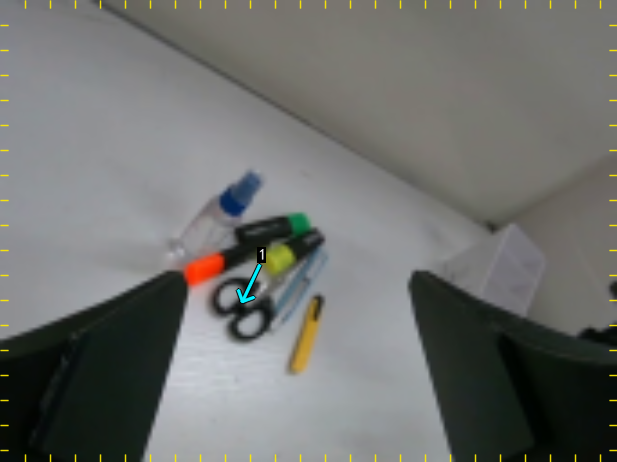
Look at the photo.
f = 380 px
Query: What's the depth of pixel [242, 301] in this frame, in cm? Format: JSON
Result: {"result_cm": 37.2}
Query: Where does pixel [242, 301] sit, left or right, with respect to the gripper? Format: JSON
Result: {"result": "left"}
